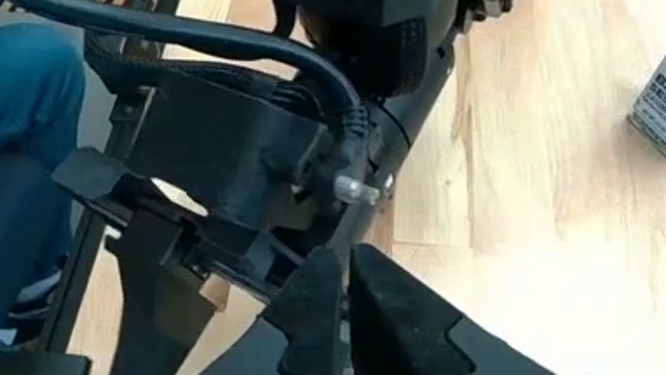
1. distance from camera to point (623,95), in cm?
38.4
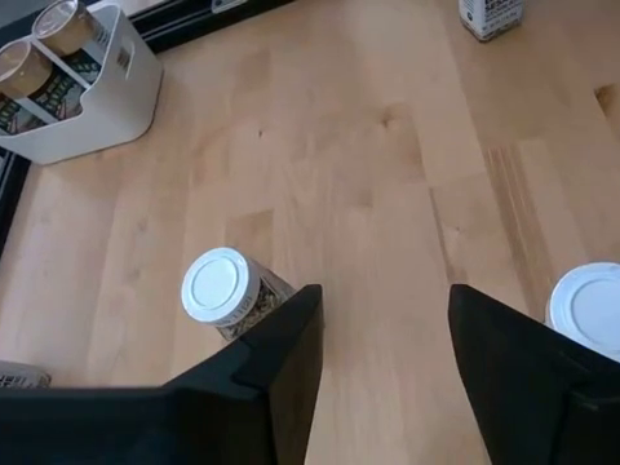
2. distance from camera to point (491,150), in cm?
32.4
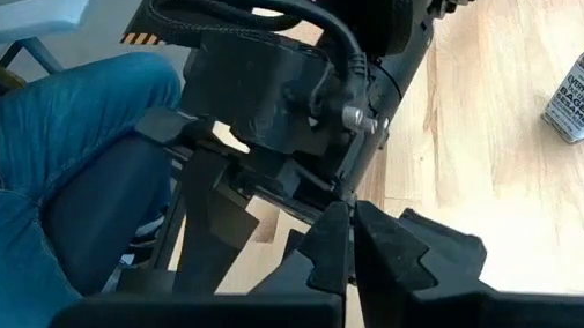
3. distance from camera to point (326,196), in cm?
16.6
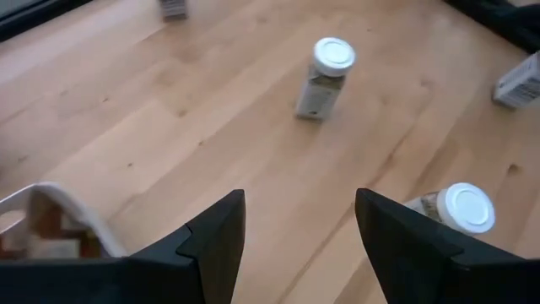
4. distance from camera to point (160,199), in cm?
31.0
